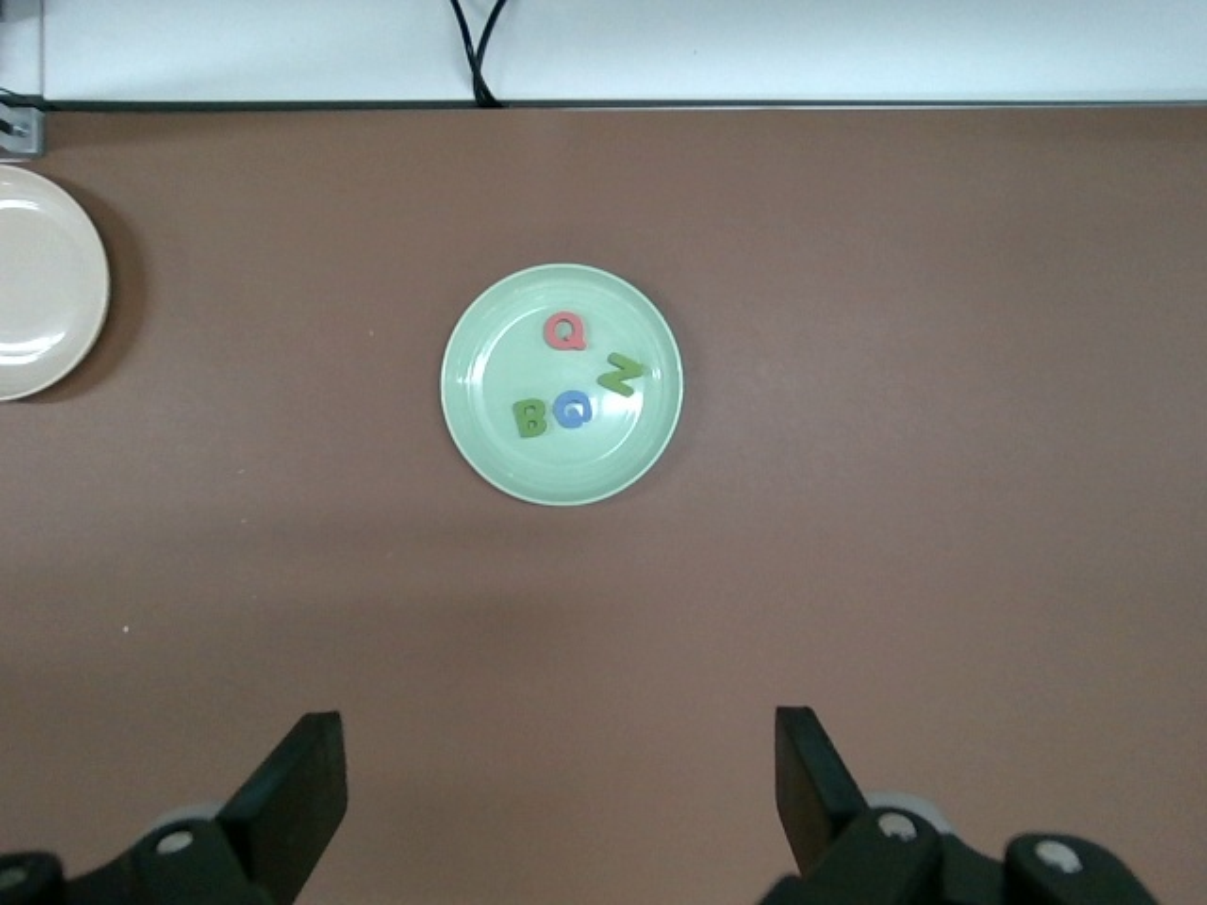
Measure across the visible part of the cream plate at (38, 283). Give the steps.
Real span ~ 17.1 cm
Opposite edges: (55, 183), (55, 383)
Span in the image = 383 - 183 = 200 px
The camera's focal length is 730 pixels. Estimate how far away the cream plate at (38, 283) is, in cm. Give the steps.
Depth = focal length * real span / span in the image = 730 * 17.1 / 200 = 62.4 cm
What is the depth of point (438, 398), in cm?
62.3
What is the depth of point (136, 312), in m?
0.628
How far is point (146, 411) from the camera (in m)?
0.628
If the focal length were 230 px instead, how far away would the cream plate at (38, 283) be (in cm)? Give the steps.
Depth = focal length * real span / span in the image = 230 * 17.1 / 200 = 19.7 cm
